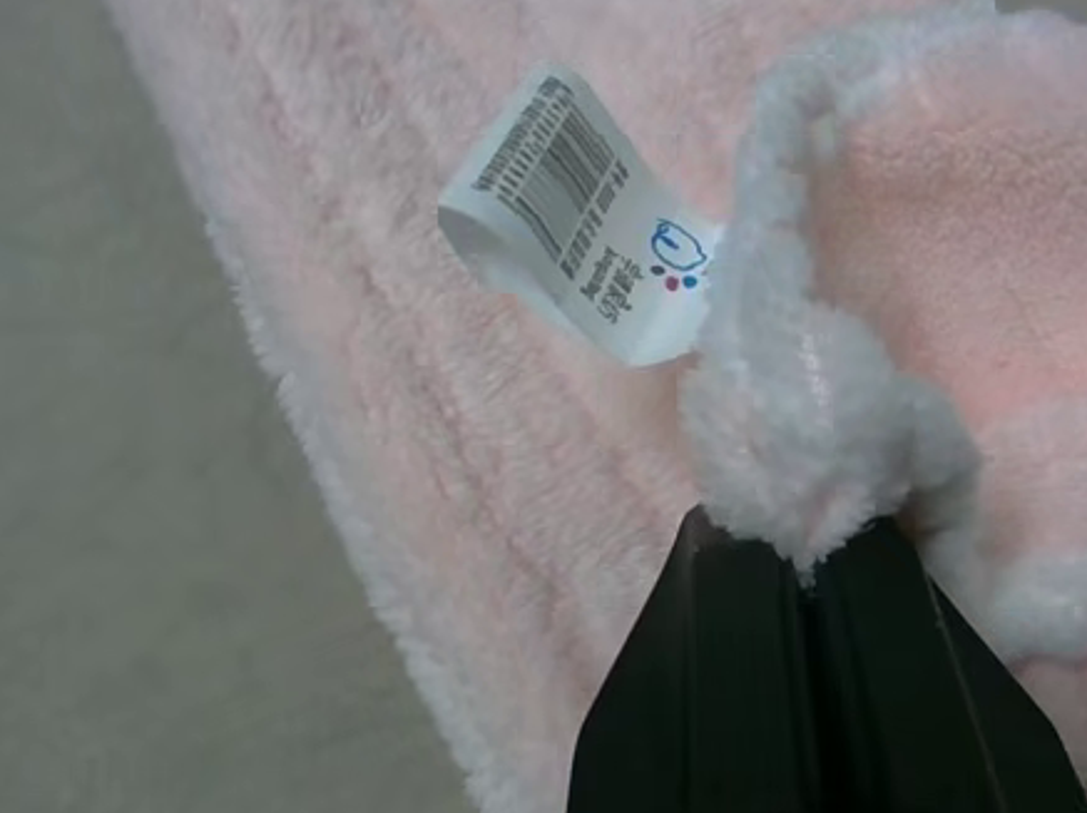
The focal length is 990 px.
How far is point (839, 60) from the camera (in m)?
0.11
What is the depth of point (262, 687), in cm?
12.4
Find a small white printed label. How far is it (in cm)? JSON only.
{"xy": [590, 212], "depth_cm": 9.6}
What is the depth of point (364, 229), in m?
0.13
